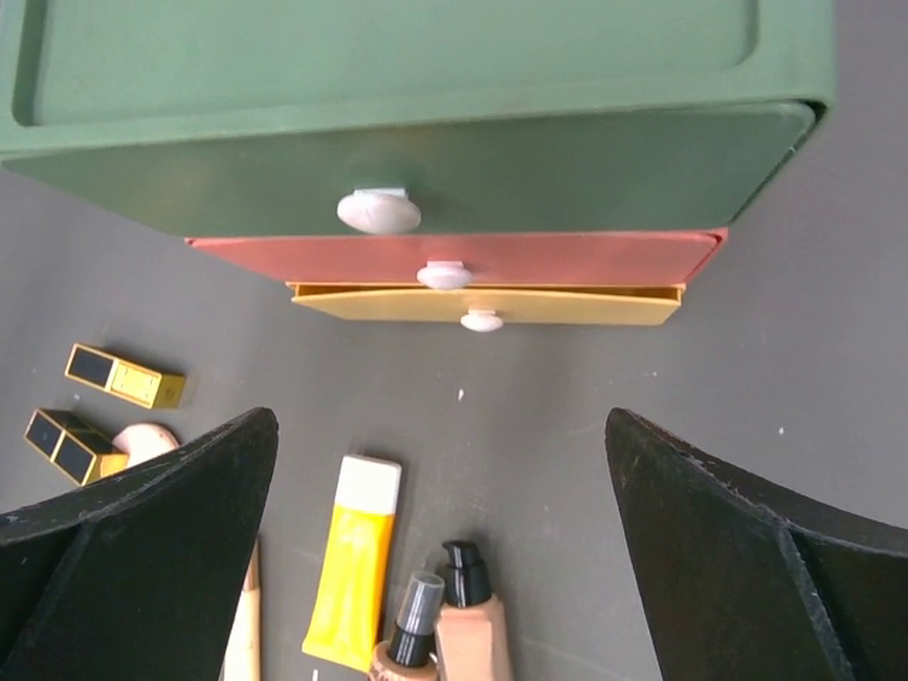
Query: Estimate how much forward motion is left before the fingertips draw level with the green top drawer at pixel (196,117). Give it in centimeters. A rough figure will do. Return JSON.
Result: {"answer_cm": 4}
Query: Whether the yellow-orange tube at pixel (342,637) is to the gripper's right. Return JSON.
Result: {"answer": false}
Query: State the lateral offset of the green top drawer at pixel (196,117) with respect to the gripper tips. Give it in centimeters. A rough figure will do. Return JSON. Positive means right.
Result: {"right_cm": -5}
